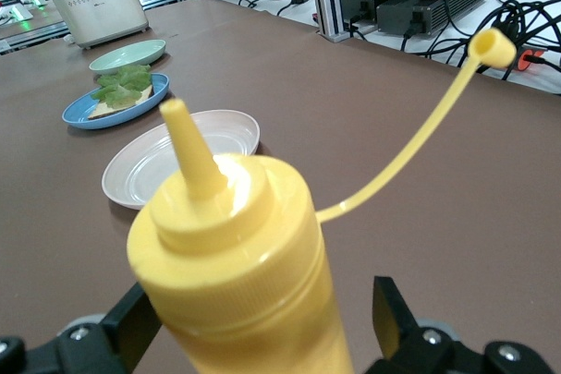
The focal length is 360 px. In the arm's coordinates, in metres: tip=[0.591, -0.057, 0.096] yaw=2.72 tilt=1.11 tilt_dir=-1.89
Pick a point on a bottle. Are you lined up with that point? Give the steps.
Bottle: at (225, 249)
Where the gripper would land if lowered straight down: below the picture
Offset right in the picture ≈ 0.006 m
Offset up in the picture ≈ -0.039 m, ignoring height (the point only appears above the landing spot because of the viewpoint)
Picture right, in the arm's axes = (cos(yaw), sin(yaw)) = (cos(2.72), sin(2.72)) = (-0.912, 0.409)
Picture up, in the arm's axes = (-sin(yaw), cos(yaw)) = (-0.409, -0.912)
Move = offset right × picture right + offset up × picture up = 0.006 × (-0.912, 0.409) + (-0.039) × (-0.409, -0.912) = (0.010, 0.038) m
New position = tip + move = (0.591, -0.057) + (0.010, 0.038) = (0.601, -0.019) m
Distance to move = √(0.010² + 0.038²) = 0.039 m
Lined up (within 0.02 m)? 0.039 ≥ 0.02, so no
